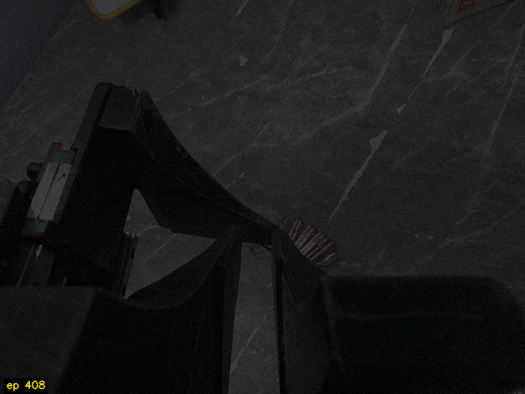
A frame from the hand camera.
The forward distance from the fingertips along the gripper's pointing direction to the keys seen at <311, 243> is 7.1 cm.
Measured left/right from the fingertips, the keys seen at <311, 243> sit 4.2 cm right.
